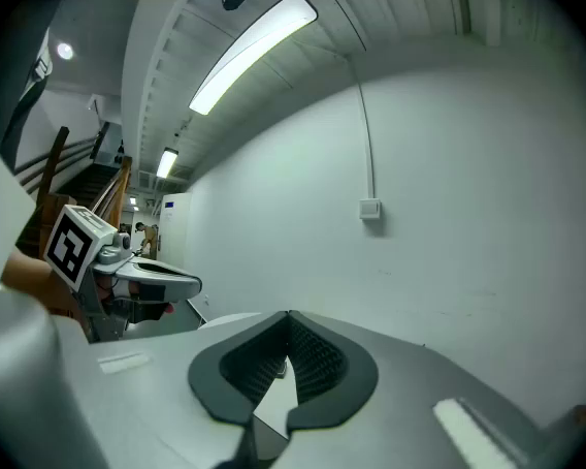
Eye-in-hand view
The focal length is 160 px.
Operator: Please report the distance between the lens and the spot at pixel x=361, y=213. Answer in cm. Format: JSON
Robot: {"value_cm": 64.6}
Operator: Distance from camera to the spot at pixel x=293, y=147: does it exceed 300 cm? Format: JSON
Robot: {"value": false}
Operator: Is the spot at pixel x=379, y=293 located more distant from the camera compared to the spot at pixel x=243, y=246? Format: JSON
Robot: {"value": false}
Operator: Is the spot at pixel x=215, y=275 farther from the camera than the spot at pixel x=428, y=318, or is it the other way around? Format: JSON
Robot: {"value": "spot at pixel x=215, y=275"}
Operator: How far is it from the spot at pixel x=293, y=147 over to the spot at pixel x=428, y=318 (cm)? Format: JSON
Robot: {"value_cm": 121.3}
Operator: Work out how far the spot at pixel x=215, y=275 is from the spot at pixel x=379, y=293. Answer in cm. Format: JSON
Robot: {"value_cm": 155.9}
